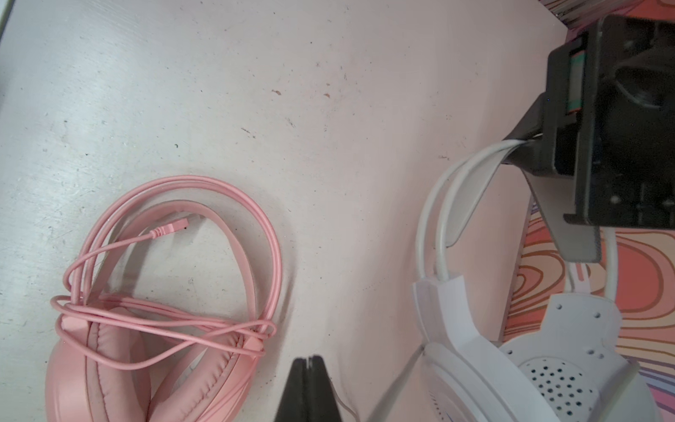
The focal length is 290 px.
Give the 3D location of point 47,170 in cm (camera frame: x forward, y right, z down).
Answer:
(23.0, -26.2, -3.4)

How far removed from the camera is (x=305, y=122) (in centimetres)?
34.1

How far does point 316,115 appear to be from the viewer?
0.347 m

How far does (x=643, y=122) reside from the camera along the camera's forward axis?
0.146 m

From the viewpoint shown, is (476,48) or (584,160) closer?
(584,160)

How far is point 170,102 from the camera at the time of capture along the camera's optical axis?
27.4 centimetres

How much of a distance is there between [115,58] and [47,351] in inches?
10.42

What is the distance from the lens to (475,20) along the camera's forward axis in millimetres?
460

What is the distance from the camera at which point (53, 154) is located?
0.761ft

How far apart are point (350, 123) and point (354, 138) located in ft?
0.059

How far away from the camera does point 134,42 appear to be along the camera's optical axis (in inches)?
10.13

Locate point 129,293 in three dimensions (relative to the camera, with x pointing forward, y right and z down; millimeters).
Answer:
(264, -209, 77)

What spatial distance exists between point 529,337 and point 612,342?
0.168ft

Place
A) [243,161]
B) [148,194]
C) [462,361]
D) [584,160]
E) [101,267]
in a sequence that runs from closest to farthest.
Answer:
[584,160] → [462,361] → [101,267] → [148,194] → [243,161]

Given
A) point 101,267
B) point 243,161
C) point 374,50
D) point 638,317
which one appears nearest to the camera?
point 101,267

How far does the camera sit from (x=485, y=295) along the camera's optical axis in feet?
1.625

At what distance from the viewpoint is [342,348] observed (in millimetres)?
376

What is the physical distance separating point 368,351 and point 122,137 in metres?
0.377

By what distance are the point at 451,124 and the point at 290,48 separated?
258mm

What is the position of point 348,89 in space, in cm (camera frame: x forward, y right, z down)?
(36.5, 1.1, -14.4)

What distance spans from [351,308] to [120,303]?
0.260 m

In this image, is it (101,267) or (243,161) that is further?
(243,161)

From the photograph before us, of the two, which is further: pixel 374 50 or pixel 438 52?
pixel 438 52
